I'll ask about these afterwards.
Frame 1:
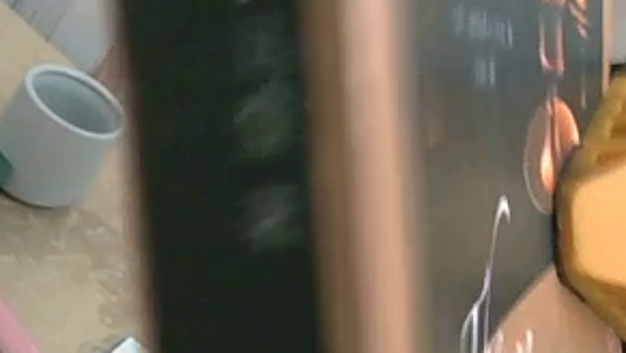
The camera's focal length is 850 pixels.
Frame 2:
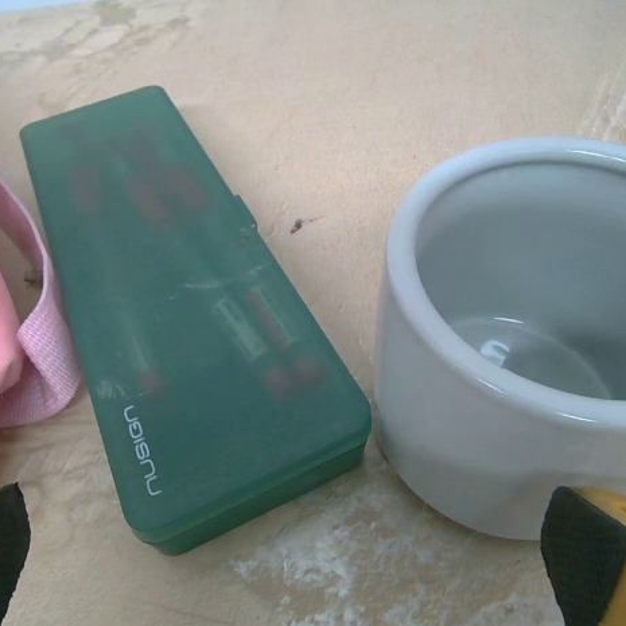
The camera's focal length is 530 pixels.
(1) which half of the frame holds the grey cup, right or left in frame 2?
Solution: right
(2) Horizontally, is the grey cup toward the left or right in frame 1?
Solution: left
